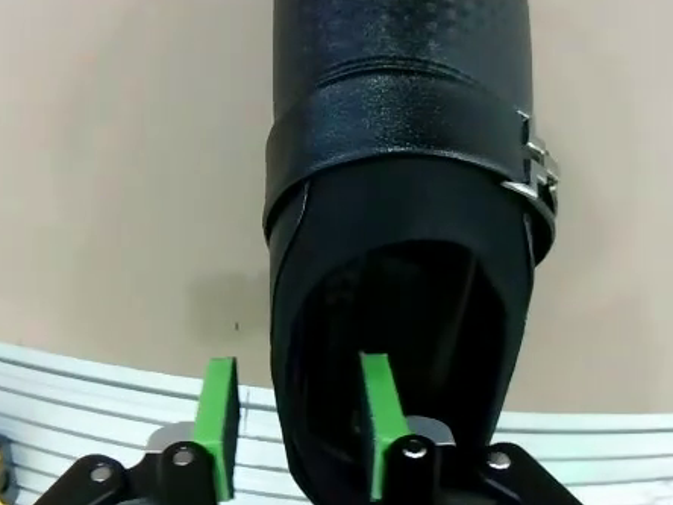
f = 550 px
point (193, 238) camera depth: 0.215m
camera-to-point (243, 31) distance: 0.189m
direct distance point (585, 238)–point (243, 31): 0.161m
point (316, 176) depth estimate: 0.112m
point (585, 238) depth: 0.218m
point (103, 282) depth from viewpoint: 0.220m
farther object (point (617, 451) | point (382, 490)): Point (617, 451)
direct distance point (382, 490)–point (316, 176): 0.063m
